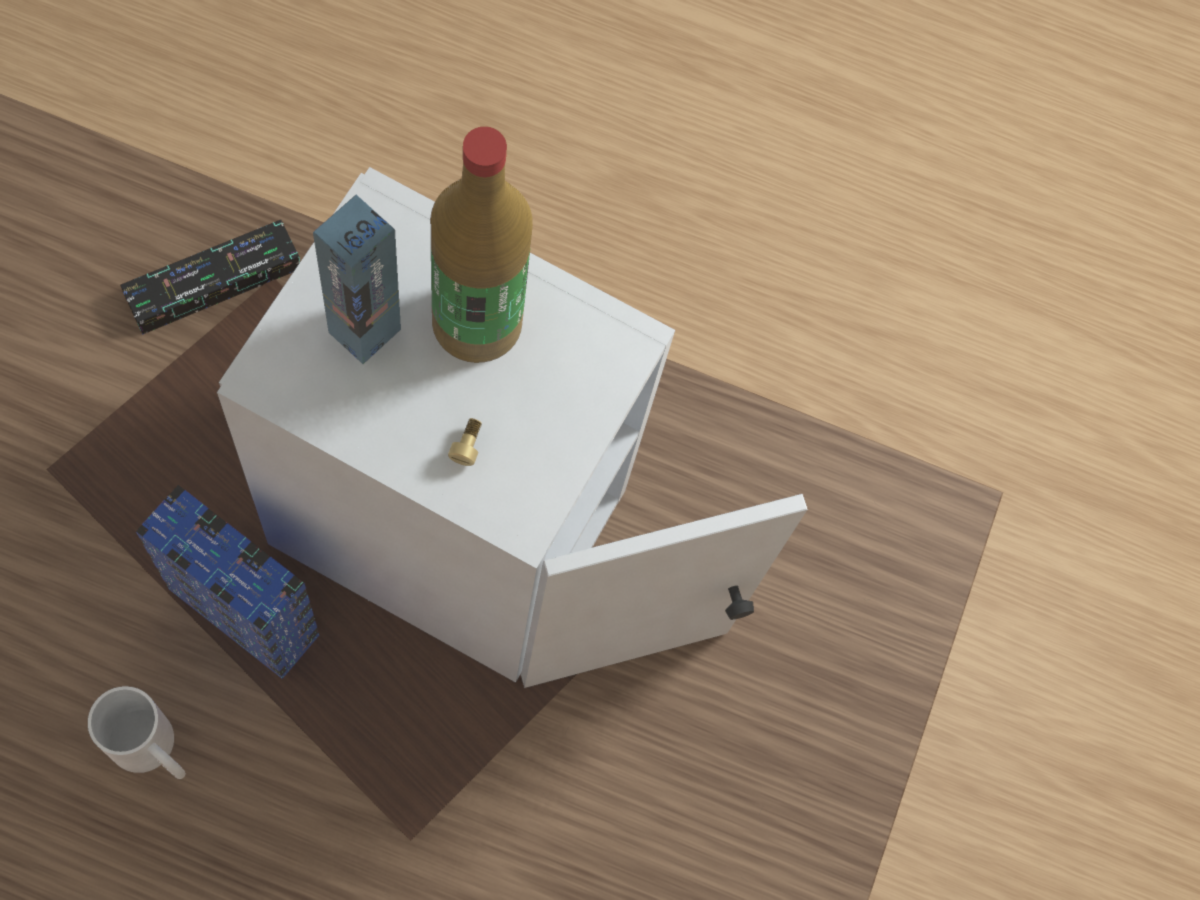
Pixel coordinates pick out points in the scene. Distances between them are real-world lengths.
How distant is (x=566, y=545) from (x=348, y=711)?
1.088ft

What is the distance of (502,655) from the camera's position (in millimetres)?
1771

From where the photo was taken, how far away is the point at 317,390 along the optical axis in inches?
57.64

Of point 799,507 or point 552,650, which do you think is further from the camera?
point 552,650

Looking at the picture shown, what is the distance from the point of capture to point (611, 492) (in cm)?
190.0

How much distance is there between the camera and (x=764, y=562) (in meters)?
1.609

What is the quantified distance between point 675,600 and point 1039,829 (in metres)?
1.230

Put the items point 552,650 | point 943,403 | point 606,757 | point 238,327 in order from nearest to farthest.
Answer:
point 552,650 → point 606,757 → point 238,327 → point 943,403

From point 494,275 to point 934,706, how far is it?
5.186 ft

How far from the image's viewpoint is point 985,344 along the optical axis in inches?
114.31

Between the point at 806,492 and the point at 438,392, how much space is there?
60.2 centimetres

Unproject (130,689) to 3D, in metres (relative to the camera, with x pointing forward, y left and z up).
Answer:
(1.710, 0.450, -0.230)

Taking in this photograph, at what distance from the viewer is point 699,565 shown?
1.546m

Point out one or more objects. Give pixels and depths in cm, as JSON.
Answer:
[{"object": "box", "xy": [359, 278], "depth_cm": 132.4}]

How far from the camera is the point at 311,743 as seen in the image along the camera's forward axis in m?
1.814

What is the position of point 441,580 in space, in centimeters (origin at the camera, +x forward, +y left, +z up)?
(162.8, 14.5, -11.9)

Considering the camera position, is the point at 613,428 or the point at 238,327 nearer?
the point at 613,428

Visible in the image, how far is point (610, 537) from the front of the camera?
6.272 ft
